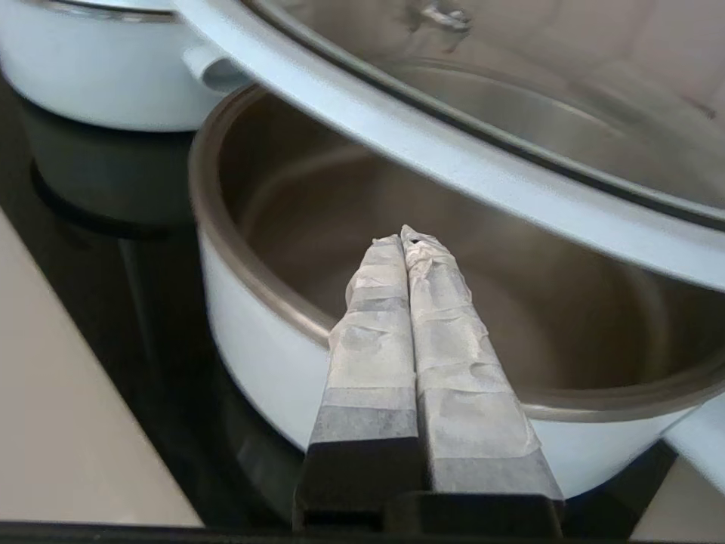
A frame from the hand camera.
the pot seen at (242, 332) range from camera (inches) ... 9
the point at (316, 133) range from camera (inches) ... 15
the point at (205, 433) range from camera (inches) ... 10
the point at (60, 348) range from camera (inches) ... 11
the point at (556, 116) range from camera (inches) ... 15
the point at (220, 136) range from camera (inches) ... 11
